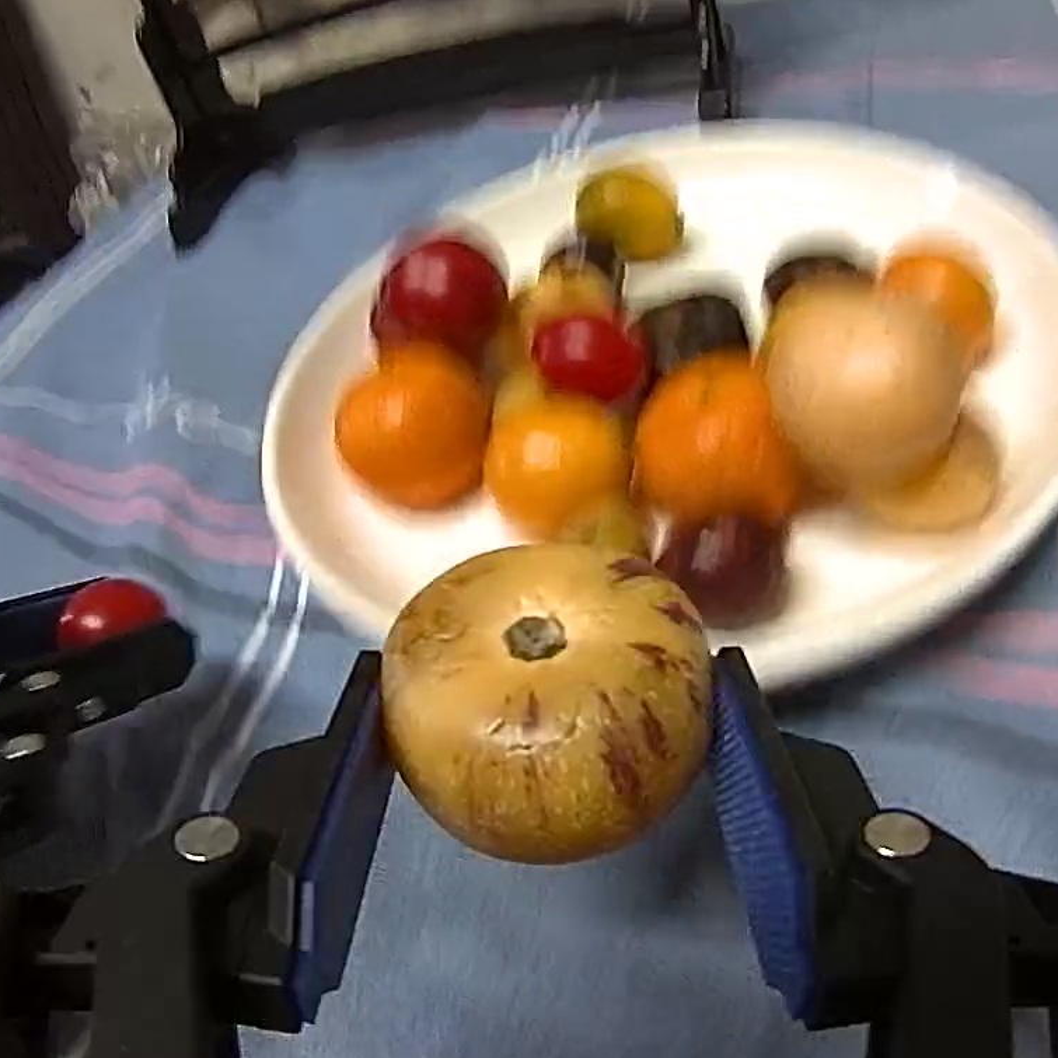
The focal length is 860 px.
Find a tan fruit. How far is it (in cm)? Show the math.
Location: (540, 674)
Opposite edges: (383, 704), (708, 704)
Size in the image = 708 - 383 = 325 px
Physical size ≈ 4.1 cm
Distance from the camera = focal length × physical size / size in the image = 860 × 4.1 / 325 = 10.8 cm
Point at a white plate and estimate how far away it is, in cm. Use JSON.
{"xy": [758, 187], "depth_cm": 32.4}
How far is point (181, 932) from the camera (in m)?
0.06
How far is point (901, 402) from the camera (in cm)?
16.8
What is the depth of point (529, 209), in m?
0.34
